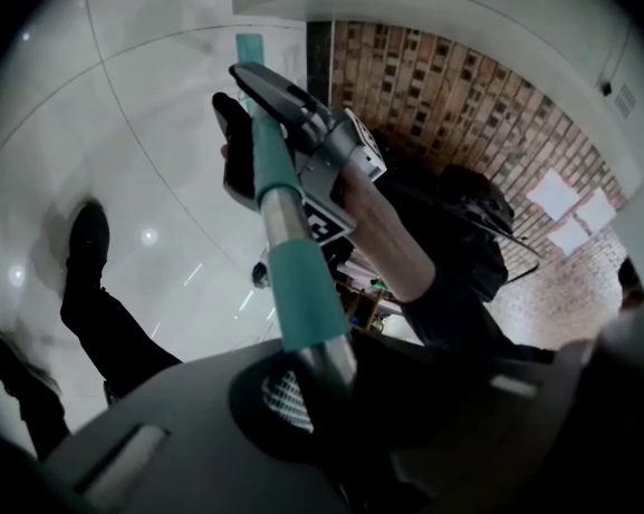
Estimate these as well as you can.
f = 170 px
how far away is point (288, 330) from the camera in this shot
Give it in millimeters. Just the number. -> 83
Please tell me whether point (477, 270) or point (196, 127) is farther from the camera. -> point (477, 270)
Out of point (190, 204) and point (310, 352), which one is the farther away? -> point (190, 204)
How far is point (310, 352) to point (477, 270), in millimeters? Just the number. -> 831
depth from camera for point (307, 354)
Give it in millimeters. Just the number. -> 78
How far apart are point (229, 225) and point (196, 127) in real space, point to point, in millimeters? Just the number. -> 349
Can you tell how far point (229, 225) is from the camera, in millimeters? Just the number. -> 592
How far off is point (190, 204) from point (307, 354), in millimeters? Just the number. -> 560
